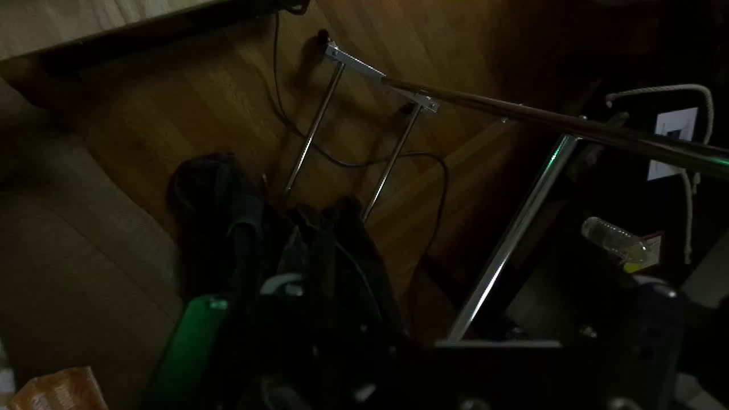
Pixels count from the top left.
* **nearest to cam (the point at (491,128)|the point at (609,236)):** the point at (609,236)
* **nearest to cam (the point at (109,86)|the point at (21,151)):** the point at (21,151)
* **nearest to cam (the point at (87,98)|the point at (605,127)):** the point at (605,127)
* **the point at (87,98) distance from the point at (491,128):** 1.189 m
